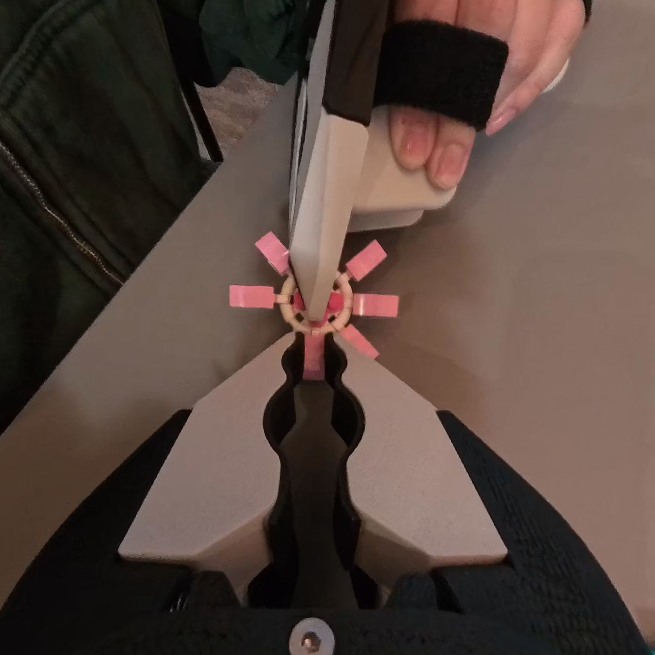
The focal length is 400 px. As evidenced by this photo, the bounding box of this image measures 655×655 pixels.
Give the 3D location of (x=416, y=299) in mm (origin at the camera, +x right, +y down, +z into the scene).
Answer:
(37, -10, 168)

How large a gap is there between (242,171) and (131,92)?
8.5 cm

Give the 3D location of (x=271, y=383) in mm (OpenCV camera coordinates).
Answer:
(-15, 16, 103)

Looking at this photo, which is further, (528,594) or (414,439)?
(414,439)

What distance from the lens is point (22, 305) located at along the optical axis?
0.631 feet

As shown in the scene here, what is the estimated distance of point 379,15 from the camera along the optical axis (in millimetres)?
125

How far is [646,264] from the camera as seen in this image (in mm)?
168

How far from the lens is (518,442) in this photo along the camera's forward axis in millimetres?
140

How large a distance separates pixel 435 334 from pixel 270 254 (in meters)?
0.072

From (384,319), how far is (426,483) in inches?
3.82

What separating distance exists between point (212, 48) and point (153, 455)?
315mm

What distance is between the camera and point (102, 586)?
5.5cm

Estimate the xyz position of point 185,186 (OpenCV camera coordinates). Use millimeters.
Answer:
(-98, -93, 281)

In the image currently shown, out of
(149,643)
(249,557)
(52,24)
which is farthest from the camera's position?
(52,24)

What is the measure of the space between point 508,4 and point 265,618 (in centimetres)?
17.4

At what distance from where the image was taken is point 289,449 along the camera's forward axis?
14.5cm

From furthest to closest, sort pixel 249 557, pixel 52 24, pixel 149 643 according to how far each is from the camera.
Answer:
1. pixel 52 24
2. pixel 249 557
3. pixel 149 643

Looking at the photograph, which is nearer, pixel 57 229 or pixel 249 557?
pixel 249 557

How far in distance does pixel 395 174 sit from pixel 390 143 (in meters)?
0.010

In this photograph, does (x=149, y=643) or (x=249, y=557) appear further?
(x=249, y=557)

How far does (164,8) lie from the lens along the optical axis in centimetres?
27.6

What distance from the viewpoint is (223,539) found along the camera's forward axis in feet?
0.204

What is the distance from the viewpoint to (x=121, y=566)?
0.190ft
